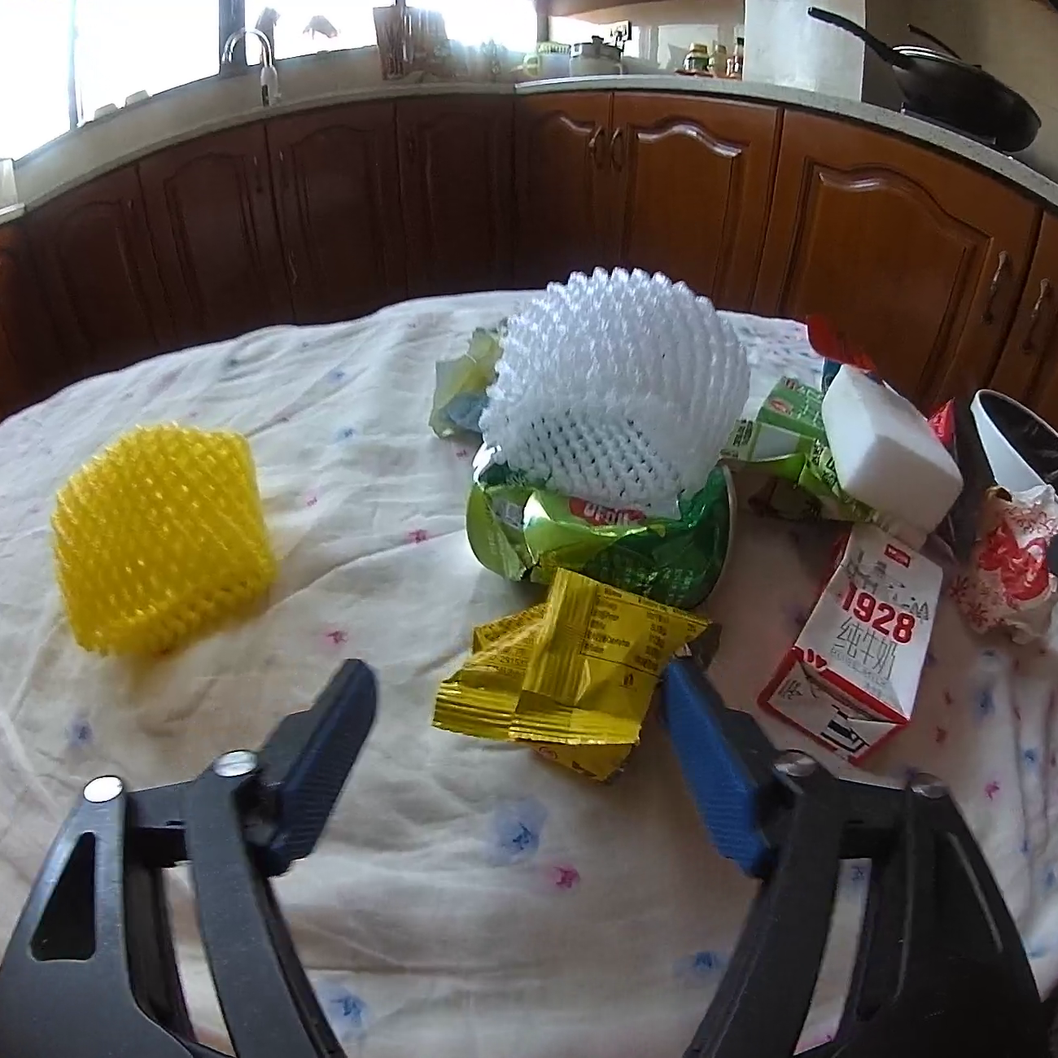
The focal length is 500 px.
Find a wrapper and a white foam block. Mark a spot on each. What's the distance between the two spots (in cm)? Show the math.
Wrapper: pixel (522, 531), depth ≈ 15.0 cm
White foam block: pixel (894, 465), depth ≈ 14.1 cm
Difference in the image plane ≈ 13.5 cm
Depth difference = 15.0 - 14.1 = 0.9 cm
Straight-line distance = √(difference in the image plane² + depth difference²) = √(13.5² + 0.9²) = 13.5 cm
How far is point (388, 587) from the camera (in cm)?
17.8
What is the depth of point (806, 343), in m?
0.34
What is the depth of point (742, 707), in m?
0.14
